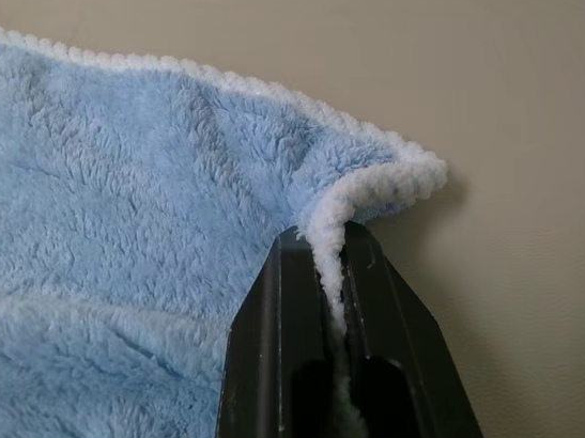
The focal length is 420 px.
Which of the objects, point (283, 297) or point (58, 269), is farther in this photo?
point (58, 269)

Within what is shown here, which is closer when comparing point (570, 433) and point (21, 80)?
point (570, 433)

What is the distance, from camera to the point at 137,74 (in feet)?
0.375

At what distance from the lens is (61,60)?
0.126m

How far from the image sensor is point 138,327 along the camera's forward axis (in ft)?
0.268

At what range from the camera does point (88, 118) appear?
0.364 feet

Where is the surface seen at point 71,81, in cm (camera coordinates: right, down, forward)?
(-6.4, -4.0, 11.8)

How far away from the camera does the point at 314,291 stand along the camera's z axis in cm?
6.6

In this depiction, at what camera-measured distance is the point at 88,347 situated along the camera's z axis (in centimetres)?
8.0

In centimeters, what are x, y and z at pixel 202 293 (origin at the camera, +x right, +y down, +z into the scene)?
(-1.9, 1.5, 8.7)

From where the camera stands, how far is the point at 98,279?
9.0cm

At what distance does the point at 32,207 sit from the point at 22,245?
0.010m

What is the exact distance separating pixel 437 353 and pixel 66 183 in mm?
92

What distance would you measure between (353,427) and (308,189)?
0.046 meters

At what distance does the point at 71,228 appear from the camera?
0.097m

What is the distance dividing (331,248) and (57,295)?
59mm

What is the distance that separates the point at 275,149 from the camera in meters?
0.097

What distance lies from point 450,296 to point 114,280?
0.239 ft

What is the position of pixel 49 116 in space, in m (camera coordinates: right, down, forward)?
(-0.066, -0.028, 0.112)

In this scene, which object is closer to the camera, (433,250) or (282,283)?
(282,283)

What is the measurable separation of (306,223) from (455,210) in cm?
4.2
